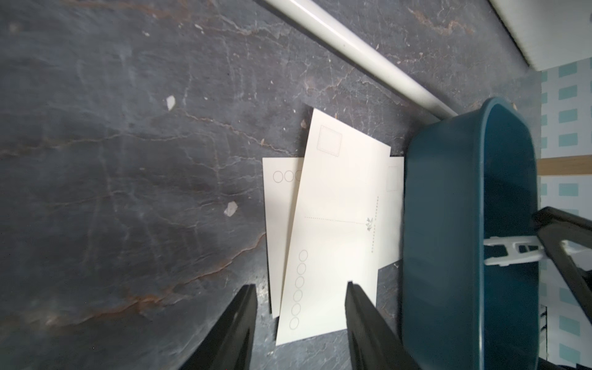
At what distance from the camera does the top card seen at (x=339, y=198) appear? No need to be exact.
Maybe 16 centimetres.
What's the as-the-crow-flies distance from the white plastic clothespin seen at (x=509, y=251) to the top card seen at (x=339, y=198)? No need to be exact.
Around 18 centimetres, point to point.
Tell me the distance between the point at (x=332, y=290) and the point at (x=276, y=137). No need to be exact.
approx 11 centimetres
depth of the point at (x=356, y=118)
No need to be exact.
17 centimetres from the camera.
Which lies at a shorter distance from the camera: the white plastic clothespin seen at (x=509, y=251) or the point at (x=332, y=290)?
The point at (x=332, y=290) is closer.
